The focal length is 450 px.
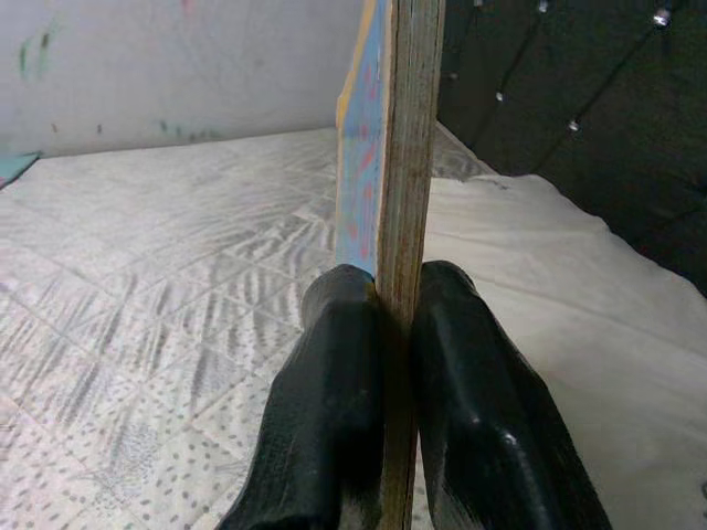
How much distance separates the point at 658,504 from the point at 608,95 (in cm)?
60.6

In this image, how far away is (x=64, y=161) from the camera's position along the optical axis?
4.275 ft

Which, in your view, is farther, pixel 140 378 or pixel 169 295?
pixel 169 295

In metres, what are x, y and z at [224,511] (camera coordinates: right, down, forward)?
(-0.129, 0.248, 0.443)

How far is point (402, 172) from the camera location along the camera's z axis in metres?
0.081

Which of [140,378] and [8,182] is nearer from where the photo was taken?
[140,378]

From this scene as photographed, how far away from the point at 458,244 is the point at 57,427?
532 mm

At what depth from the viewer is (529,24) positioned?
867mm

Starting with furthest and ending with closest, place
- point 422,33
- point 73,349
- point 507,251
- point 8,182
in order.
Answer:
point 8,182
point 73,349
point 507,251
point 422,33

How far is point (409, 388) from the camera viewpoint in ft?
0.281

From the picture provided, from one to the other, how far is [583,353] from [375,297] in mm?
386

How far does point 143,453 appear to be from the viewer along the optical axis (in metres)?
0.500

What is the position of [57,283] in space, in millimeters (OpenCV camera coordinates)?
(-523, 38, 786)

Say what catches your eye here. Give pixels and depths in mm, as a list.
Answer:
- thin board [400, 167]: 81 mm

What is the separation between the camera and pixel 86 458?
499 mm

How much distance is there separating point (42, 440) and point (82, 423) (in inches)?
1.62

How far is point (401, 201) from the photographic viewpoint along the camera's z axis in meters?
0.082

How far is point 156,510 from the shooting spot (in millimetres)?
447
